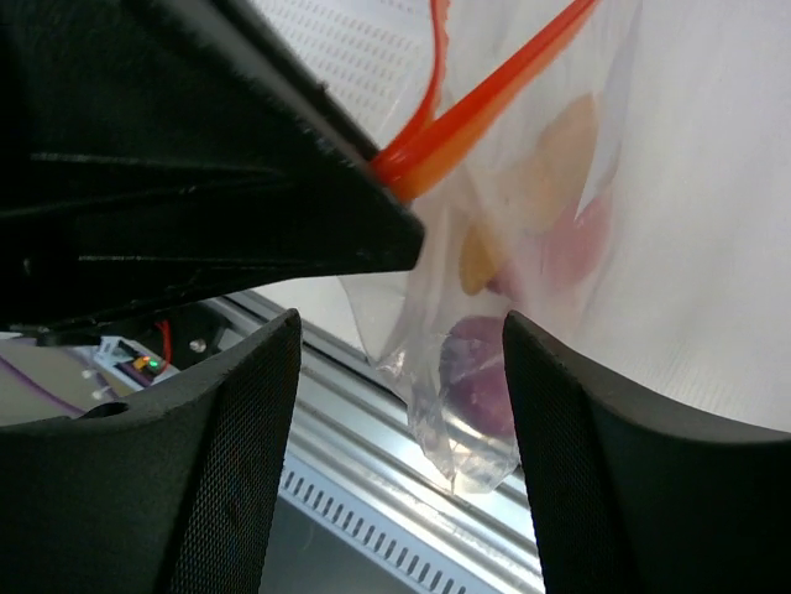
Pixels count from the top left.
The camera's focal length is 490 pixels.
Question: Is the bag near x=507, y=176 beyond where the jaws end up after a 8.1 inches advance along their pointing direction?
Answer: yes

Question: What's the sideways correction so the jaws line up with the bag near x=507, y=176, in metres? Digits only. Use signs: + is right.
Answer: 0.093

